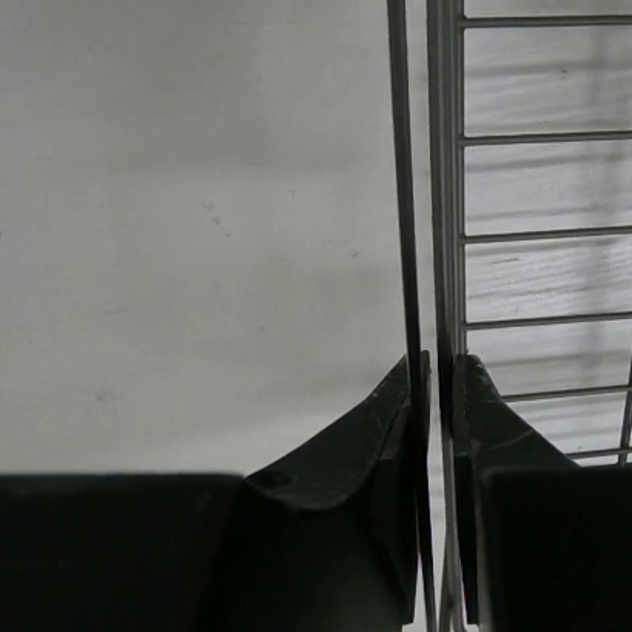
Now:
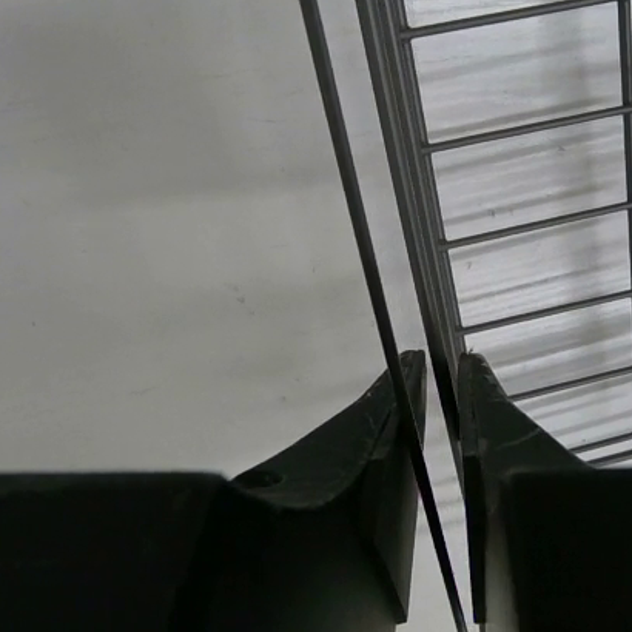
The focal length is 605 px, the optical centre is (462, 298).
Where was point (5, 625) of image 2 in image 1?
on the gripper
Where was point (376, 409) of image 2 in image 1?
on the gripper
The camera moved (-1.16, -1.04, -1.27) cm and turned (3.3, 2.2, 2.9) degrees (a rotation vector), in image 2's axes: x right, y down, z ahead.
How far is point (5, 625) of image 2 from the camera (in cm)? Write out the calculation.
Same point in image 1: it moves with the camera, so can't triangulate
Estimated depth ≈ 2.9 cm
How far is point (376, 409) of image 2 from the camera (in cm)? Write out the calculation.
Same point in image 1: it moves with the camera, so can't triangulate
Estimated depth ≈ 10.4 cm
